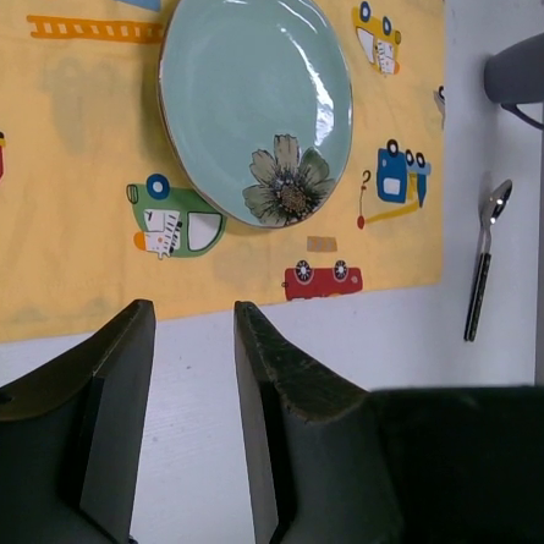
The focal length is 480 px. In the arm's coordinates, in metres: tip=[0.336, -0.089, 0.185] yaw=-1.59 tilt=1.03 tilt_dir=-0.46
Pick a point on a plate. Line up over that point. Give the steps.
Plate: at (256, 92)
Where the gripper would land: (38, 286)
Offset right in the picture ≈ 0.166 m
Offset up in the picture ≈ 0.147 m
Picture right, in the arm's axes = (cos(yaw), sin(yaw)) = (cos(-1.59), sin(-1.59)) = (-0.019, -1.000)
Picture up, in the arm's axes = (-sin(yaw), cos(yaw)) = (1.000, -0.019)
Move = offset right × picture right + offset up × picture up = 0.166 × (-0.019, -1.000) + 0.147 × (1.000, -0.019) = (0.144, -0.169) m
Goal = tip + move = (0.336, -0.089) + (0.144, -0.169) = (0.480, -0.258) m
Length of the move = √(0.144² + (-0.169)²) = 0.222 m
Already lined up (within 0.02 m)? 0.222 ≥ 0.02, so no
